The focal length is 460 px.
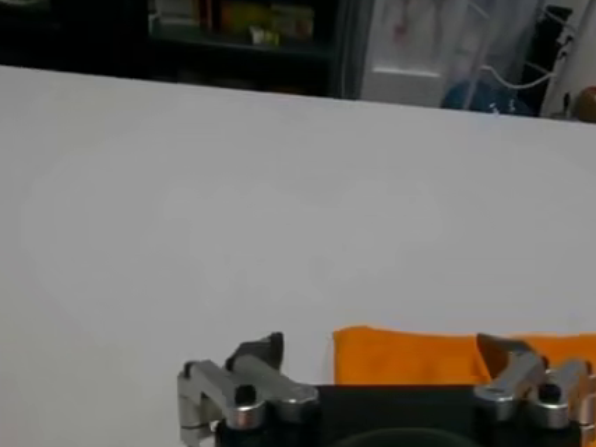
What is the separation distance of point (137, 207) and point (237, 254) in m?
0.07

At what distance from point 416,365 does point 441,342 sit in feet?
0.07

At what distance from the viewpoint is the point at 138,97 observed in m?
0.42

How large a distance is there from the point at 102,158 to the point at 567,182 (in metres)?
0.37

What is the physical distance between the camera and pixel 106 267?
0.852 ft

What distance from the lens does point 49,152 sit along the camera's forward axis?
0.34 metres

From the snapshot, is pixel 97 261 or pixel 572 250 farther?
pixel 572 250

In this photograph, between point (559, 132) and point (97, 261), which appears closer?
point (97, 261)

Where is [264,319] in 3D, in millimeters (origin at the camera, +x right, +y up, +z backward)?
(-16, -49, -238)

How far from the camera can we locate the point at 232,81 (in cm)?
179.6

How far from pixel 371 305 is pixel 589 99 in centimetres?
214.6

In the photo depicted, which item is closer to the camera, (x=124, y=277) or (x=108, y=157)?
(x=124, y=277)

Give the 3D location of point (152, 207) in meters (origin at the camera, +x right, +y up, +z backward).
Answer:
(-0.089, 0.010, -0.302)

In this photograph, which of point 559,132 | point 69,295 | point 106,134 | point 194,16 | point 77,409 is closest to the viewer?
point 77,409

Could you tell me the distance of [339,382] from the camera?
209 mm

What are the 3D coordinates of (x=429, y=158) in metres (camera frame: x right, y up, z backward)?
(0.112, 0.055, -0.380)

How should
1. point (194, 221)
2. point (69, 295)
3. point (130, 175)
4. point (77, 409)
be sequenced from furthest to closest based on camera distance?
1. point (130, 175)
2. point (194, 221)
3. point (69, 295)
4. point (77, 409)

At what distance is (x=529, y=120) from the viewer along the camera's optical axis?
1.524 ft

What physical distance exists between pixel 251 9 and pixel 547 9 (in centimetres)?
110.9

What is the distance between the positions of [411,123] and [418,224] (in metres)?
0.16

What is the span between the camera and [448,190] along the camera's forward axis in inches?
13.59

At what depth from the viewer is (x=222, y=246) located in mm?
278

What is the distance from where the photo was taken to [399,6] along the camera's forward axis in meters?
1.37
